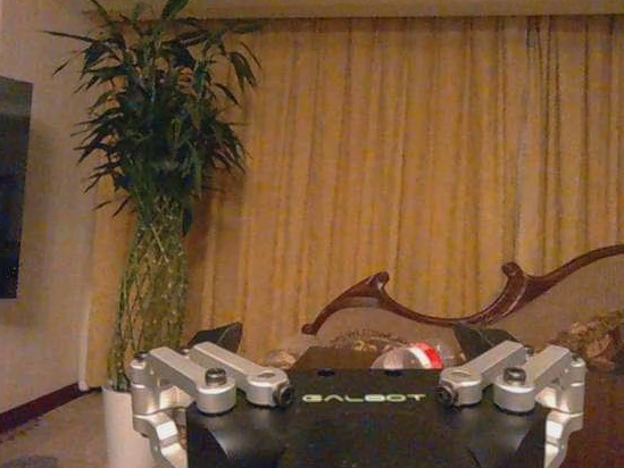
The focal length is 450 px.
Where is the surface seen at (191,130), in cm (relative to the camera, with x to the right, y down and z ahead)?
(-52.6, -45.7, 197.0)

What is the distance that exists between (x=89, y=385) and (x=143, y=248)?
1278 mm

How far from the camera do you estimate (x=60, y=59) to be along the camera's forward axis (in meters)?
2.42

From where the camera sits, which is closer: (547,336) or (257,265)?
(547,336)

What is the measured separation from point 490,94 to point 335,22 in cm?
98.2

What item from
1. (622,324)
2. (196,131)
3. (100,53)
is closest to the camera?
(622,324)

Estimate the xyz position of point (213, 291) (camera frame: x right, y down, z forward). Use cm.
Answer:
(-57.4, 33.4, 264.0)

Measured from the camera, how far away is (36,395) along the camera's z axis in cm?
244.1

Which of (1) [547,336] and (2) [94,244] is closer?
(1) [547,336]

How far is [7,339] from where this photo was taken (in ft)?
7.38

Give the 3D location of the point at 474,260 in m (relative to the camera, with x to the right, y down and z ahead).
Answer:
(0.887, 0.145, 2.412)

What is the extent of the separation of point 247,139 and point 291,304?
1001 mm

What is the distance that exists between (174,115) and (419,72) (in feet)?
4.54

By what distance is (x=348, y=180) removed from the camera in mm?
2539

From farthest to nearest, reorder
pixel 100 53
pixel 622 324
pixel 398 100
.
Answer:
pixel 398 100
pixel 100 53
pixel 622 324

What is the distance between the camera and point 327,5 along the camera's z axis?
2413 millimetres

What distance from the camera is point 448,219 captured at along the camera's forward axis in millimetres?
2442

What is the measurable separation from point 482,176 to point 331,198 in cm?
83.8

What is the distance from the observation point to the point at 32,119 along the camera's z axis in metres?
2.29

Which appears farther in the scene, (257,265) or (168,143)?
(257,265)

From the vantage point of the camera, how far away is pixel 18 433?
2217 mm

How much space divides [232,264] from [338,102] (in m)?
1.12

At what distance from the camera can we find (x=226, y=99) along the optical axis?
266.3 cm
